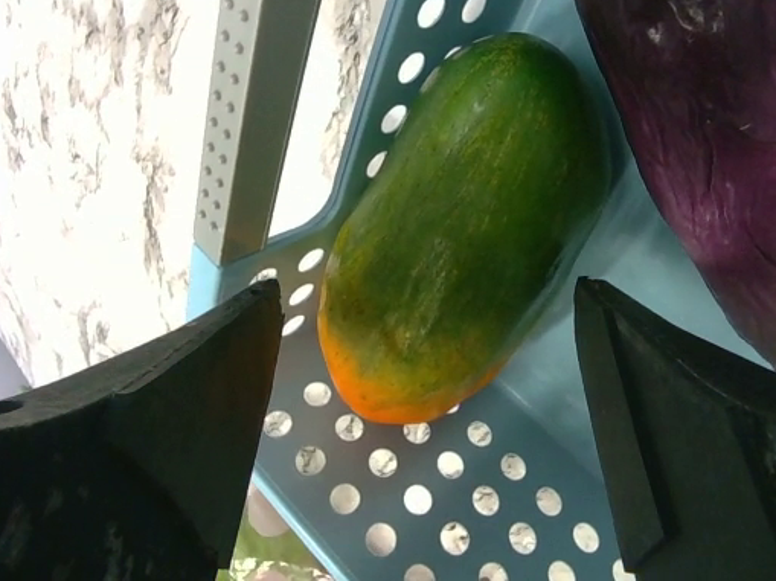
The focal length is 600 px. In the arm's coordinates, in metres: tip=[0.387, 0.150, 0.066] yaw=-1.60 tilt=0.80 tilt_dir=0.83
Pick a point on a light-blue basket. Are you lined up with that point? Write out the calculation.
Light-blue basket: at (502, 475)
Spot straight below the gripper: (431, 297)
Offset right in the picture ~ 0.008 m
Offset up in the picture ~ -0.069 m
Picture right, in the arm's axes = (cos(yaw), sin(yaw)) = (cos(-1.60), sin(-1.60)) = (-0.029, -1.000)
Picture up, in the arm's axes = (-sin(yaw), cos(yaw)) = (1.000, -0.029)
Move = offset right * picture right + offset up * picture up = 0.008 * (-0.029, -1.000) + (-0.069) * (1.000, -0.029) = (-0.069, -0.006) m
Goal = tip + move = (0.387, 0.150) + (-0.069, -0.006) = (0.318, 0.144) m
Distance to move = sqrt((-0.069)**2 + (-0.006)**2) = 0.069 m
Lined up (within 0.02 m)? 0.069 >= 0.02, so no
